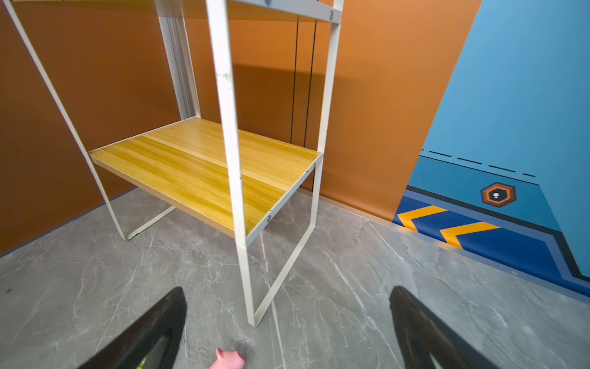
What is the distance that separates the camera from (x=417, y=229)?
45.9 centimetres

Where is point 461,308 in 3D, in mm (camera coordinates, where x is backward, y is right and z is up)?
(-310, 260, -184)

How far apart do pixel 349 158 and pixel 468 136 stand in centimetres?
20.4

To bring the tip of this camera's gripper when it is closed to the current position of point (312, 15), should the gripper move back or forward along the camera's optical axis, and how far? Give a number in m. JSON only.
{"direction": "forward", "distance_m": 0.093}

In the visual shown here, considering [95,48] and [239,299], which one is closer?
[239,299]

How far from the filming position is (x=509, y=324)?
29.6cm

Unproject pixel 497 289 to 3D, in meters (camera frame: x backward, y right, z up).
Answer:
(-0.338, 0.342, -0.171)

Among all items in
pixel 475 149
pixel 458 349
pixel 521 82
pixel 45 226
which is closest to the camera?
pixel 458 349

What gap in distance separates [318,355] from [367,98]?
392 mm

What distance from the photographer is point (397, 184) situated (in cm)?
44.0

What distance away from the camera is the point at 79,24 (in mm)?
391

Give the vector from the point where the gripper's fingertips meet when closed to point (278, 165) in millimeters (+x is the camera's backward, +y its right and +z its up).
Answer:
(-204, -12, 67)

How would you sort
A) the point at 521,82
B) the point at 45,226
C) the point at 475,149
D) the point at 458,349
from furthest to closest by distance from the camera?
1. the point at 45,226
2. the point at 475,149
3. the point at 521,82
4. the point at 458,349

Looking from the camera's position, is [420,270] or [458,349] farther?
[420,270]

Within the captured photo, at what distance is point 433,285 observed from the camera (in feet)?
1.11

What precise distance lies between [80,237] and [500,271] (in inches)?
29.91

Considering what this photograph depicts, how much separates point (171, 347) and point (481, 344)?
0.39m

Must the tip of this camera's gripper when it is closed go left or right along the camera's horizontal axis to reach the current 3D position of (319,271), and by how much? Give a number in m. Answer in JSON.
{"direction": "right", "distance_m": 0.055}

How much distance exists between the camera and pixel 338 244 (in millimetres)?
397

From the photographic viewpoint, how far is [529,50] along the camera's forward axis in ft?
0.91

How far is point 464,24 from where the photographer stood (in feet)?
0.96

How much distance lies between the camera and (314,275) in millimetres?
343

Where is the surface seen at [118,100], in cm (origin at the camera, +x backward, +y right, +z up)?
(-47.4, -38.6, 16.6)

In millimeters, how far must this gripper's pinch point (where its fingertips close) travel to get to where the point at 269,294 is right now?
248

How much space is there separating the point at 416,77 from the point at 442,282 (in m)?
0.32

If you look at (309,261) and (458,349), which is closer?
(458,349)

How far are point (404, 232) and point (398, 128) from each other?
200 mm
